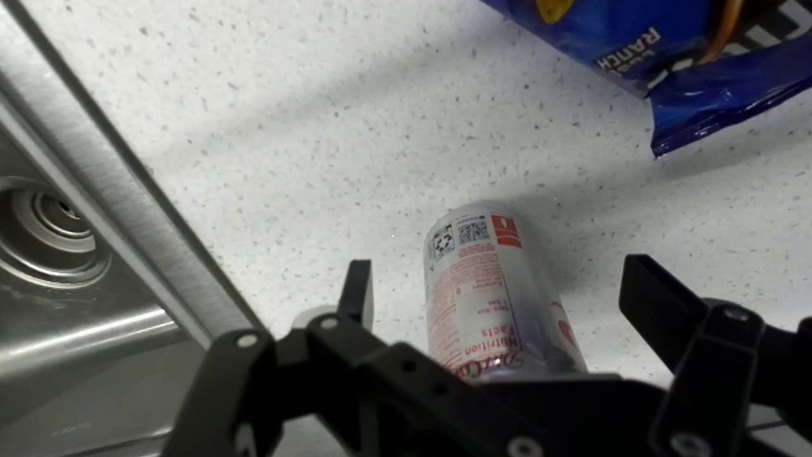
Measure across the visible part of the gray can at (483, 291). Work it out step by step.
True span: about 5.3 cm
Edges: (425, 296), (555, 287)
Span in pixels = sqrt((555 - 425)^2 + (296 - 287)^2) = 130 px
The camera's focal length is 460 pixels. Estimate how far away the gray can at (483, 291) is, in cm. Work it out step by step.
Depth = focal length * true span / span in pixels = 460 * 5.3 / 130 = 18.8 cm
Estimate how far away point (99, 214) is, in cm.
22.8
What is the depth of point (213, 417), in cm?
8.2
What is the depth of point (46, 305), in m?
0.436
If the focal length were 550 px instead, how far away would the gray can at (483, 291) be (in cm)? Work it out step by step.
Depth = focal length * true span / span in pixels = 550 * 5.3 / 130 = 22.4 cm
